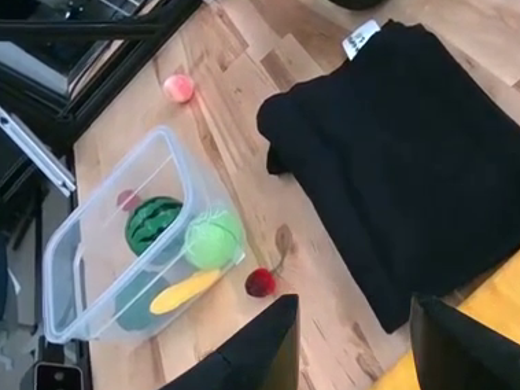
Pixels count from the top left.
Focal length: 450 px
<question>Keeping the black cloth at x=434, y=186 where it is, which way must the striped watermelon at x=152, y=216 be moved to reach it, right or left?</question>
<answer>Right.</answer>
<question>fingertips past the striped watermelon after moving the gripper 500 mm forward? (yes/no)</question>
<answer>Yes.</answer>
